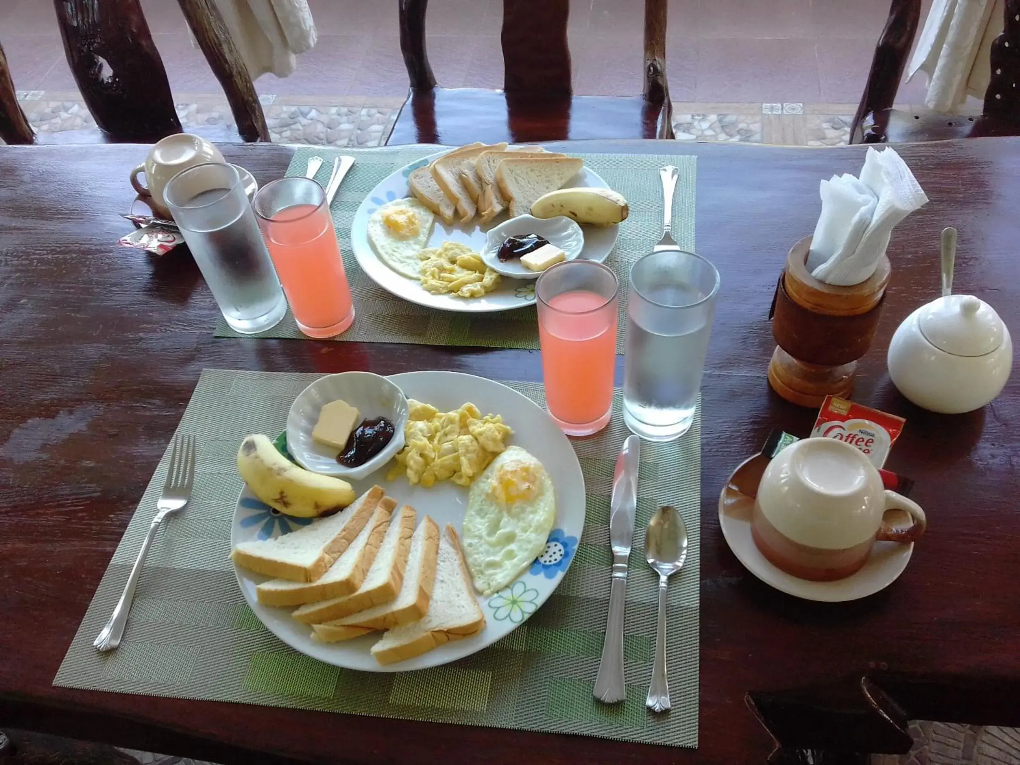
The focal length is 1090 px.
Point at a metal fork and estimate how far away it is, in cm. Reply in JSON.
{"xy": [163, 509], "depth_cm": 86.0}
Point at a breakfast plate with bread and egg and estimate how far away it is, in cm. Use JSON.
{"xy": [405, 518], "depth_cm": 81.6}
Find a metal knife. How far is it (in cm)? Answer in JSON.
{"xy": [619, 581], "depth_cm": 77.6}
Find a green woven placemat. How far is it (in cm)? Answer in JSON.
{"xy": [466, 691], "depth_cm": 74.0}
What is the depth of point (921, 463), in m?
0.831
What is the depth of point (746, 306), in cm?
97.1
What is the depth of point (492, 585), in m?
0.772
